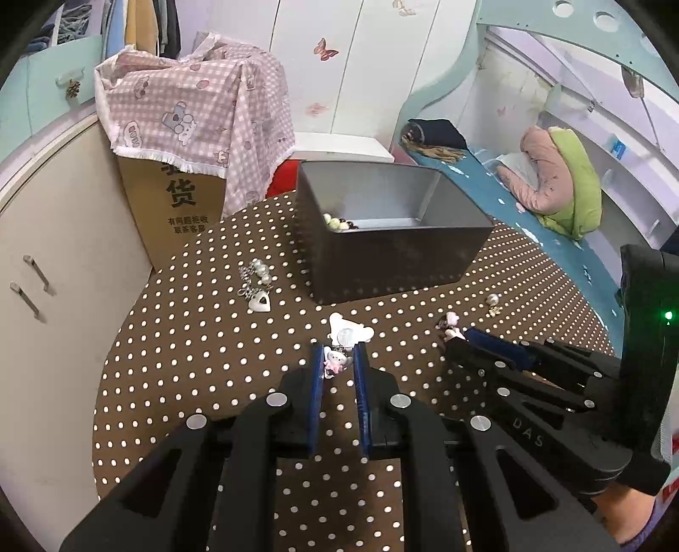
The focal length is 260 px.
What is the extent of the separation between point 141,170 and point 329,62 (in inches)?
41.37

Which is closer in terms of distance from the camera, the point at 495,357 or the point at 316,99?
the point at 495,357

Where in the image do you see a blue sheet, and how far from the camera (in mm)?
(531, 221), 1068 mm

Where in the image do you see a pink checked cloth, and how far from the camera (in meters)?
(191,123), 0.495 meters

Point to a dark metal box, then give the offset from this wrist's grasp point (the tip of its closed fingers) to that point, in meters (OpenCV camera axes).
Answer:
(395, 251), offset (0.036, -0.057, 0.037)

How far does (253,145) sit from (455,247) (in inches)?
24.29

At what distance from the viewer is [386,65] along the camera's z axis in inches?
40.81

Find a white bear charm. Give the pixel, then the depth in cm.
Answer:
[350, 331], 13.4 cm

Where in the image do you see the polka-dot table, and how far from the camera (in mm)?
[191, 361], 144 mm

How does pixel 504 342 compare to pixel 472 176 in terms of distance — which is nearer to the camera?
pixel 504 342

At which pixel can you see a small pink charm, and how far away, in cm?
(336, 361), 12.6 cm

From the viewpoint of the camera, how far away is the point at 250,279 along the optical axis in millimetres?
194

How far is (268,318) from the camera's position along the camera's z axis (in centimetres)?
17.6

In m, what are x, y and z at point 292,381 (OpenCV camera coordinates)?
(-0.018, 0.035, 0.092)

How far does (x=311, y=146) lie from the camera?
1.149 meters

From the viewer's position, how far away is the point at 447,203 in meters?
0.233

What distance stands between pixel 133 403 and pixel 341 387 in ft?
0.454

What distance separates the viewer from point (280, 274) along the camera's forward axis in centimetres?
20.4

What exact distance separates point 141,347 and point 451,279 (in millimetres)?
258

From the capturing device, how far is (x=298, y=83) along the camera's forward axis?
1.061 metres

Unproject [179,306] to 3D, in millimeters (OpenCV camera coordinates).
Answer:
(-118, 16, 167)

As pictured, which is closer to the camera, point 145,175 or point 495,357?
point 495,357

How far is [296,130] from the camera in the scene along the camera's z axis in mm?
1276
